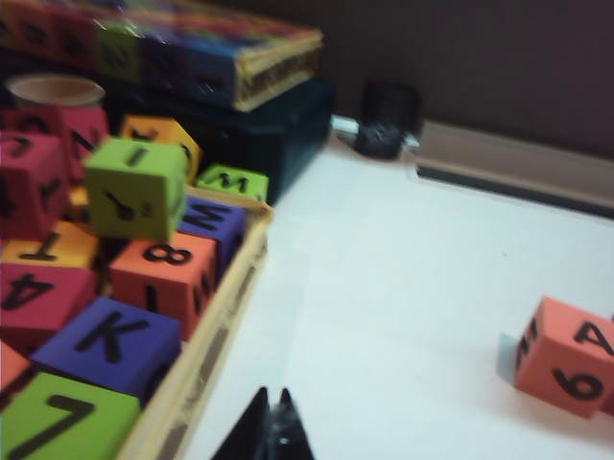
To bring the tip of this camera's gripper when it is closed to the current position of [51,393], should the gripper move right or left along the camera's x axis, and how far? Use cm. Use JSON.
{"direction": "left", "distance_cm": 10.6}

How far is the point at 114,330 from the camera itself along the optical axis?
0.748 feet

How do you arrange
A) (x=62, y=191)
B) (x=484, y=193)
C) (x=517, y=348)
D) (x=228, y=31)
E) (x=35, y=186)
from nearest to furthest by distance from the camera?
(x=35, y=186) < (x=62, y=191) < (x=517, y=348) < (x=228, y=31) < (x=484, y=193)

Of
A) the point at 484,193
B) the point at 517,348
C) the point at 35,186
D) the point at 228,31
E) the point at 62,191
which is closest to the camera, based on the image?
the point at 35,186

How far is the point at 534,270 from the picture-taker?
455 millimetres

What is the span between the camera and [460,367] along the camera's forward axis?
32.0 cm

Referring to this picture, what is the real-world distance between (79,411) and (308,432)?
0.412ft

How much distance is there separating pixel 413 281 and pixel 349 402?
15.6cm

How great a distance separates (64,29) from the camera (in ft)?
1.469

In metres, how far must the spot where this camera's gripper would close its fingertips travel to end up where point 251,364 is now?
0.204

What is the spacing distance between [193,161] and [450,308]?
27.1 cm

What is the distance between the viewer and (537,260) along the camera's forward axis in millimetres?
477

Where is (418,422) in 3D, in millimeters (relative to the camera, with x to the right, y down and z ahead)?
(65, 120, 274)

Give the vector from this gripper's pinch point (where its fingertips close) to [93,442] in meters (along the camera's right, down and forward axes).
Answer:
(-0.079, 0.047, 0.080)

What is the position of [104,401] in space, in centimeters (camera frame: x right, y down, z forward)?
(-9.2, 7.4, 19.1)

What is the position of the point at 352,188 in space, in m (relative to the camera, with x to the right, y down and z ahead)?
(0.048, -0.055, 0.558)

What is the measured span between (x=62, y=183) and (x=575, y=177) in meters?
0.691

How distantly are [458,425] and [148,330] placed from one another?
197mm

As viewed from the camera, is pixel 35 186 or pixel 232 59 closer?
pixel 35 186

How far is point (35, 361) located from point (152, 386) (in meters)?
0.055

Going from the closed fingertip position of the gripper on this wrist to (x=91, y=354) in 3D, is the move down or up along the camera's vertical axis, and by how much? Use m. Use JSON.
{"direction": "down", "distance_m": 0.022}

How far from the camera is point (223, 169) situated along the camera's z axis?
42.0cm

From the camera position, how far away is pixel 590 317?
313 millimetres

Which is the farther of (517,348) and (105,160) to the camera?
(517,348)

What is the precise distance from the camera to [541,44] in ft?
2.048

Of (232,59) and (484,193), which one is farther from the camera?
(484,193)

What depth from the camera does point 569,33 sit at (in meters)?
0.612
